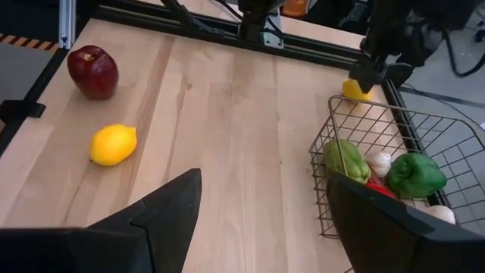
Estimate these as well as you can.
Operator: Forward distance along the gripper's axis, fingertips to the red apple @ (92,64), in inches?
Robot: Roughly 11.4 inches ahead of the tips.
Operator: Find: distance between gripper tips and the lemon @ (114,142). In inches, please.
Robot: My estimate: 12.0 inches.
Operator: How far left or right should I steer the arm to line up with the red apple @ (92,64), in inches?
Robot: 9.6 inches to the left, approximately.
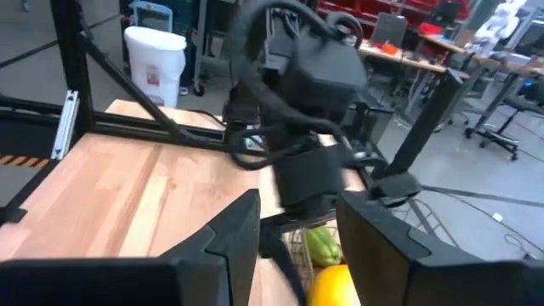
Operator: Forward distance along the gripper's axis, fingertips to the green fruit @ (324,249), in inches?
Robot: Roughly 10.8 inches ahead of the tips.
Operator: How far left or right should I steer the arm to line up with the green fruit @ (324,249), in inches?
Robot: 2.9 inches to the right, approximately.
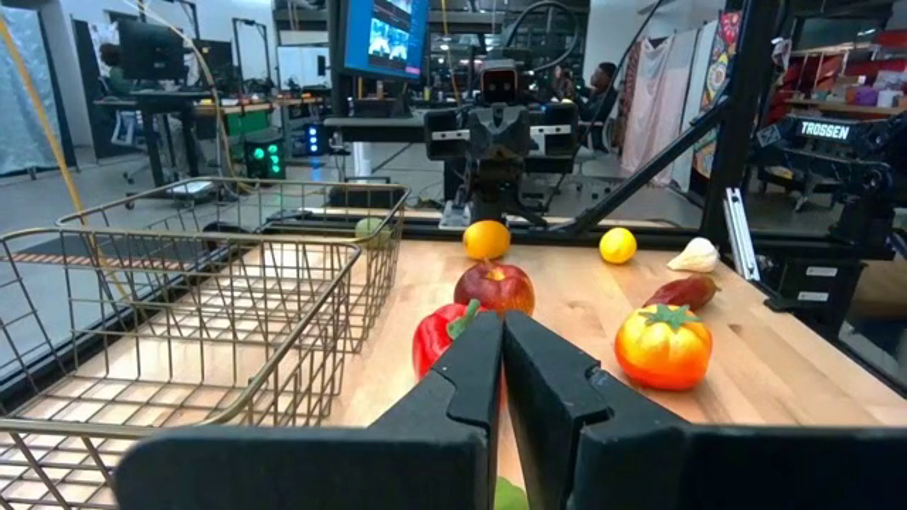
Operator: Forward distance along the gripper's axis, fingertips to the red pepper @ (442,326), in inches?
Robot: Roughly 7.4 inches ahead of the tips.
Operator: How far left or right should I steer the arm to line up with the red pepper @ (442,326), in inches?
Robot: 0.8 inches to the left, approximately.
